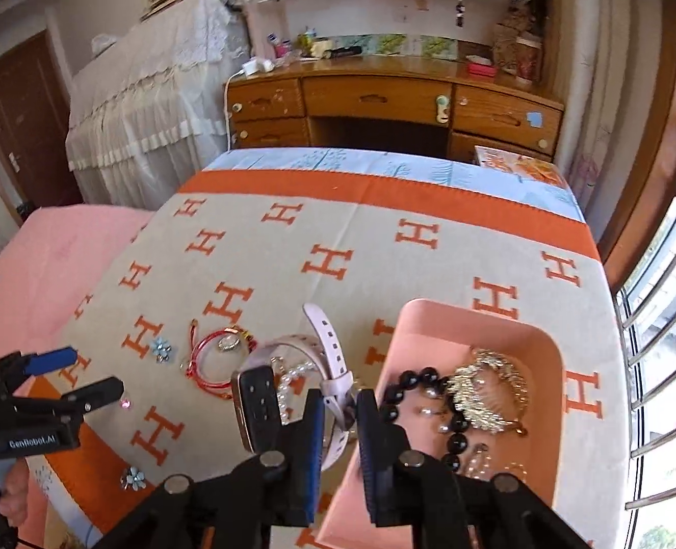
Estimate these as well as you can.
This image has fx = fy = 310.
**From the camera, how far is the point at (185,115)? Roughly is fine.**
1045 mm

**Need the closer of the point at (349,305) and the point at (593,218) to the camera.**
the point at (349,305)

**closer one? the point at (154,207) / the point at (280,285)**
the point at (280,285)

**depth from camera for the point at (188,165)
Roughly is fine.**
1232 mm

